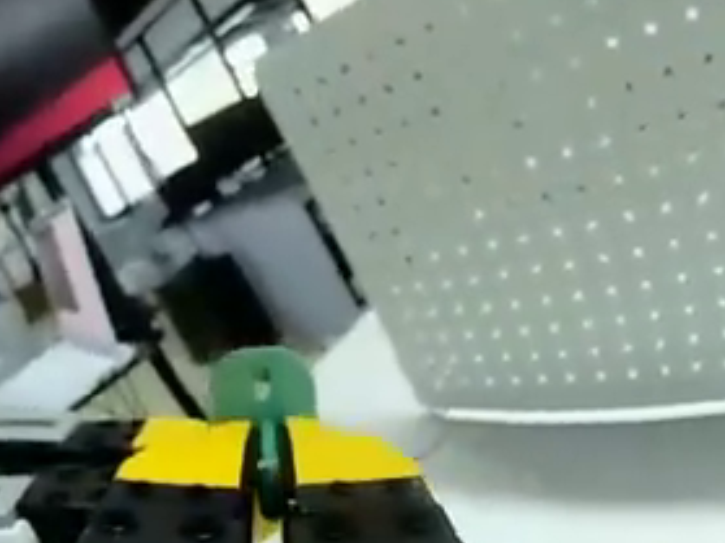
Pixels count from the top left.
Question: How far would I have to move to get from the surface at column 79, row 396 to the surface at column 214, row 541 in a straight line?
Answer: Approximately 75.0 cm

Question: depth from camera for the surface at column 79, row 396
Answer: Approximately 70.2 cm

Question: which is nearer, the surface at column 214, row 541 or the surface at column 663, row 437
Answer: The surface at column 214, row 541

